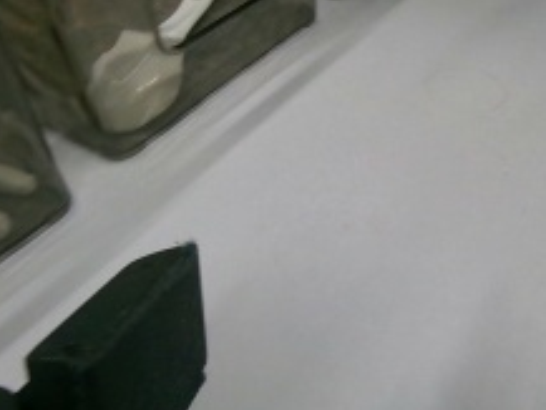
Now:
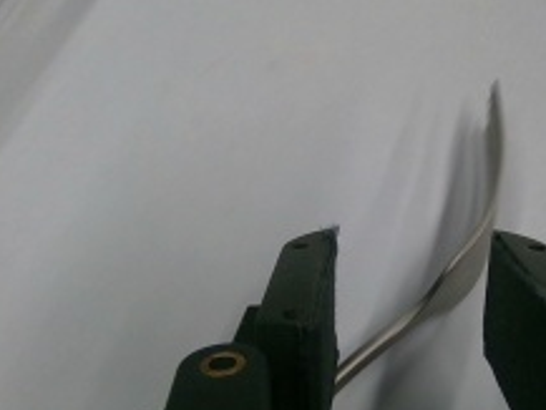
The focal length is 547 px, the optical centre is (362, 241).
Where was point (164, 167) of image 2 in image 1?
[242, 290]
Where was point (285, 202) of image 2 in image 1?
[331, 339]
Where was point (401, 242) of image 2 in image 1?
[421, 395]
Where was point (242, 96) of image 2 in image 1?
[318, 246]
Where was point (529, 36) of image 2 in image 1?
out of view
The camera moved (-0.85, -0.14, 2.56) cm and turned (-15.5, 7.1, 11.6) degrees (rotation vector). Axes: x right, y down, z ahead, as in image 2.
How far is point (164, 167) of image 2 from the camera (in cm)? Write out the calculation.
In image 1: (242, 290)
Lens distortion: small
Without the rotation = (242, 290) rotated by (15.5, -7.1, -11.6) degrees = (165, 172)
Disparity in y = 172 − 167 = 5 px, too small to triangulate
Depth ≈ 14.8 cm
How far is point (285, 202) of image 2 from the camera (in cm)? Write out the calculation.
In image 1: (331, 339)
Lens distortion: small
Without the rotation = (331, 339) rotated by (15.5, -7.1, -11.6) degrees = (269, 202)
Disparity in x = 269 − 285 = -16 px
Pixels from centre = 269 − 362 = -93 px
Depth = (focal length × move right − pixels from centre × move ahead) / disparity = (547 × (-0.85) − (-93) × 2.56) / (-16) = (-464.95 − (-238.08)) / (-16) = -226.87 / (-16) = 14.2 cm
